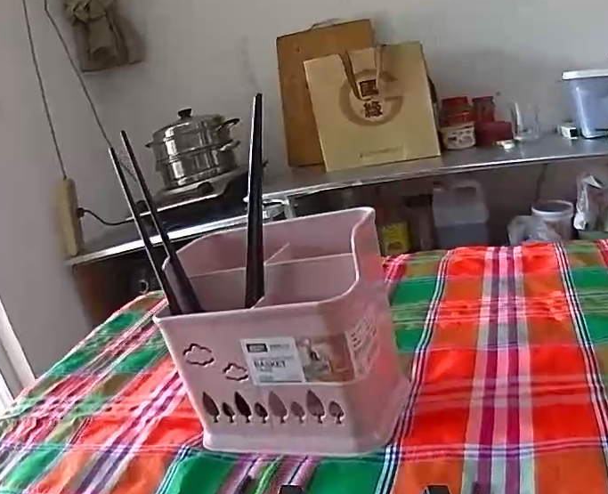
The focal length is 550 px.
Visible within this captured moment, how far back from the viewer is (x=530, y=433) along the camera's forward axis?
304 mm

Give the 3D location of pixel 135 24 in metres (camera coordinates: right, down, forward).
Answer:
(-0.610, -0.827, 1.814)

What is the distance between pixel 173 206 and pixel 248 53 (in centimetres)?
62.7

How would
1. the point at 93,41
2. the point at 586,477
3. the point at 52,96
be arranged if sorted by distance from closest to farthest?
the point at 586,477, the point at 52,96, the point at 93,41

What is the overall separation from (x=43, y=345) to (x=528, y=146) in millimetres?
1461

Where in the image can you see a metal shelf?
(497,152)

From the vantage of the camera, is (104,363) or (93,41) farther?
(93,41)

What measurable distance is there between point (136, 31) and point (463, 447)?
1905 mm

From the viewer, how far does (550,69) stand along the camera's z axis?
4.827ft

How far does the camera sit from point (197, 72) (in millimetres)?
1818

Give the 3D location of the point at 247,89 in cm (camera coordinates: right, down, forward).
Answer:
(-19.2, -53.3, 178.7)

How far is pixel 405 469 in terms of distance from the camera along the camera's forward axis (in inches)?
12.10

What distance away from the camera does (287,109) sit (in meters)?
1.723

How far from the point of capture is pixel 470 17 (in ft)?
4.954

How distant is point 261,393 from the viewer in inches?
13.94

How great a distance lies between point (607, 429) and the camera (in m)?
0.282

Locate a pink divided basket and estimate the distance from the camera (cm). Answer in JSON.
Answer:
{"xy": [292, 357], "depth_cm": 33.3}

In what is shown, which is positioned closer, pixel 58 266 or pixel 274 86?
pixel 58 266

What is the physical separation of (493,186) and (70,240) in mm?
1290
